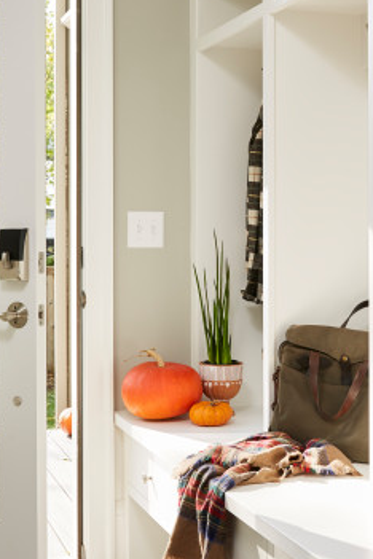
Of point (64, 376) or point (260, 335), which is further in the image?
point (64, 376)

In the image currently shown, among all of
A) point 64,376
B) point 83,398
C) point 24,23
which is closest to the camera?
point 24,23

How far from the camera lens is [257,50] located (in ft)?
11.6

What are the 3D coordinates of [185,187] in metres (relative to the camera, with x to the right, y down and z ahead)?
(0.00, -0.33, 3.61)

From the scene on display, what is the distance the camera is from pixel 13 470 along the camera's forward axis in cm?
288

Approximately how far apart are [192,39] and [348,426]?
1.60 meters

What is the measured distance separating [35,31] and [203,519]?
1.40 m

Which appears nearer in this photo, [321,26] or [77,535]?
[321,26]

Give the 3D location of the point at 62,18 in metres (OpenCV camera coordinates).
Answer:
(-0.58, -1.24, 4.74)

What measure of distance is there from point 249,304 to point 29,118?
3.70 feet

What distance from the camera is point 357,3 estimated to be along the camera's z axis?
2.74 m

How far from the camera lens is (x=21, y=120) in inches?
111

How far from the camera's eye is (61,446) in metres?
5.39

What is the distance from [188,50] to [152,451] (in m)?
1.45

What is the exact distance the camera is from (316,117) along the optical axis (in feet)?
9.45

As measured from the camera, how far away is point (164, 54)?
355 cm

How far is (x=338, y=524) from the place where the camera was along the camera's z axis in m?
2.08

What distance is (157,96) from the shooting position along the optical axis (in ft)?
11.7

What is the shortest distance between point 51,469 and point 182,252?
1.84m

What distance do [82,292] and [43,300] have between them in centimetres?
65

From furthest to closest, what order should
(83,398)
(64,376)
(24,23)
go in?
(64,376)
(83,398)
(24,23)

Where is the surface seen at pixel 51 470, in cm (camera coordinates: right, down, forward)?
(-65, 93, 497)

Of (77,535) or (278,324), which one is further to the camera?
(77,535)
